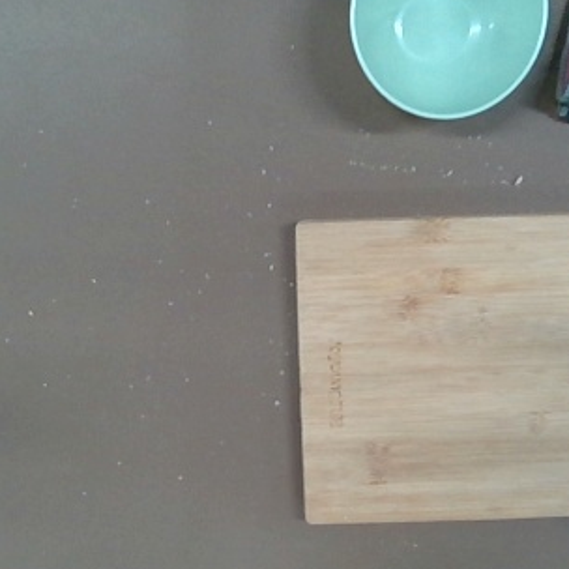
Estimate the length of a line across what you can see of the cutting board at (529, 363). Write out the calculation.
Actual span ~ 23.5 cm
Edges: (526, 215), (533, 515)
Span in pixels = sqrt((533 - 526)**2 + (515 - 215)**2) = 300 px
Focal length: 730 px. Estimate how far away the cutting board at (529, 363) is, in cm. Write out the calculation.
Distance = focal length * actual span / span in pixels = 730 * 23.5 / 300 = 57.2 cm
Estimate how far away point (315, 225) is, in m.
0.512
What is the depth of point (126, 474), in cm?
58.0
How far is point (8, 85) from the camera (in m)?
0.497
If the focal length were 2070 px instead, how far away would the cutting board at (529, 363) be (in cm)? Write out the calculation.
Distance = focal length * actual span / span in pixels = 2070 * 23.5 / 300 = 162.2 cm
